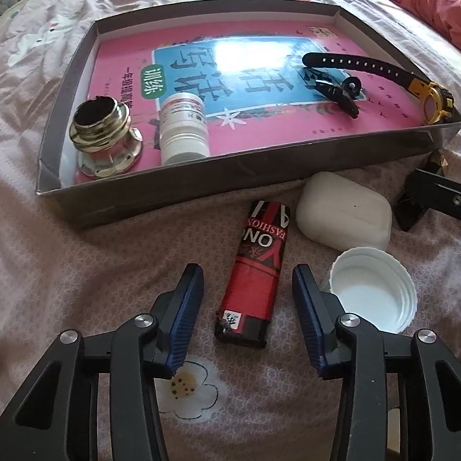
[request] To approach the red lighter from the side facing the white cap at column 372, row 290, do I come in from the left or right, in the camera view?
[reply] right
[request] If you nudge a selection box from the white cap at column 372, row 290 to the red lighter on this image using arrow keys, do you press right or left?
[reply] left
